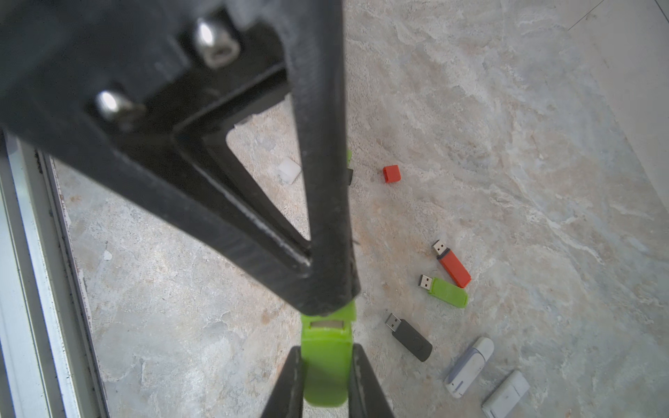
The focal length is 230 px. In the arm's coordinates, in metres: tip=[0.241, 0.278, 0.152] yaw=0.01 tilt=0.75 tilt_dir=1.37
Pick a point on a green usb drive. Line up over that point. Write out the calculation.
Green usb drive: at (447, 292)
Where the gripper would land: (326, 355)
Gap right in the image ≈ 0.158 m
Gap up in the image ≈ 0.023 m
Image right, in the arm's axes = (cos(yaw), sin(yaw)) = (cos(0.01), sin(0.01)) = (1.000, 0.010)
Image up, in the arm's axes = (-sin(yaw), cos(yaw)) = (-0.010, 1.000)
Move = gap right * image right + gap up * image up = 0.158 * (1.000, 0.010) + 0.023 * (-0.010, 1.000) = (0.158, 0.025) m
New position = tip + move = (0.241, 0.278) + (0.158, 0.025) = (0.399, 0.303) m
Distance to move = sqrt(0.158^2 + 0.025^2) = 0.160 m
Lined up to begin with (within 0.02 m)? 0.160 >= 0.02, so no
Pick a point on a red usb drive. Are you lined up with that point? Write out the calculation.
Red usb drive: at (447, 258)
Where the gripper would land: (326, 355)
Gap right in the image ≈ 0.163 m
Gap up in the image ≈ 0.056 m
Image right, in the arm's axes = (cos(yaw), sin(yaw)) = (cos(0.01), sin(0.01)) = (1.000, 0.010)
Image up, in the arm's axes = (-sin(yaw), cos(yaw)) = (-0.010, 1.000)
Move = gap right * image right + gap up * image up = 0.163 * (1.000, 0.010) + 0.056 * (-0.010, 1.000) = (0.162, 0.058) m
New position = tip + move = (0.241, 0.278) + (0.162, 0.058) = (0.403, 0.336) m
Distance to move = sqrt(0.162^2 + 0.058^2) = 0.172 m
Lined up (within 0.02 m)? 0.172 >= 0.02, so no
